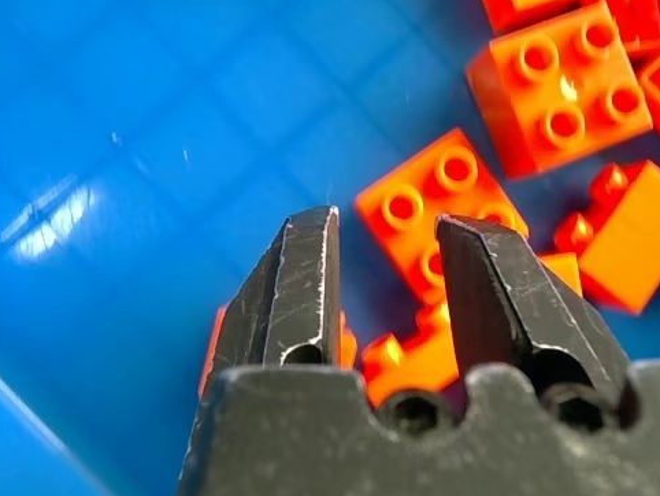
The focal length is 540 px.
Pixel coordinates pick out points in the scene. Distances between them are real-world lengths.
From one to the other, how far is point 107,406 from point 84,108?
71 millimetres

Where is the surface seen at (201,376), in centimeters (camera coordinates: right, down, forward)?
(-3.0, 3.0, 13.1)

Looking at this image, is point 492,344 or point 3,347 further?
point 3,347

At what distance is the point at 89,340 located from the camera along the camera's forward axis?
0.422ft

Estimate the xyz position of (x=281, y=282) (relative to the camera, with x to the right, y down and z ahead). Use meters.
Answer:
(-0.007, 0.005, 0.074)

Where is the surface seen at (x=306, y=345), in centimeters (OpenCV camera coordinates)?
(-0.3, 1.1, 6.5)

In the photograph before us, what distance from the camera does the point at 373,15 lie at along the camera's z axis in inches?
5.36

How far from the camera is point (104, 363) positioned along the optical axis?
129 millimetres

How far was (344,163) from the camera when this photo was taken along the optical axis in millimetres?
135

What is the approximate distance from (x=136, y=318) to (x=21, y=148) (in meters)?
0.049

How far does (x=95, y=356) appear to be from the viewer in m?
0.128

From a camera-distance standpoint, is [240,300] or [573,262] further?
[573,262]

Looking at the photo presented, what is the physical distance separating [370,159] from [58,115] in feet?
0.251

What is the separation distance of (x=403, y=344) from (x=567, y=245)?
46 millimetres

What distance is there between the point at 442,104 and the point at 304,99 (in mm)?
36

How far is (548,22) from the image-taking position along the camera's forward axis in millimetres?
133

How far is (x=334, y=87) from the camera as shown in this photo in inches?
5.33

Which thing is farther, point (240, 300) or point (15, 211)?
point (15, 211)

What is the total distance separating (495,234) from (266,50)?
81 mm

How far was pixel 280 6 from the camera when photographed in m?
0.135

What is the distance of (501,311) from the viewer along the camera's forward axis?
0.234ft
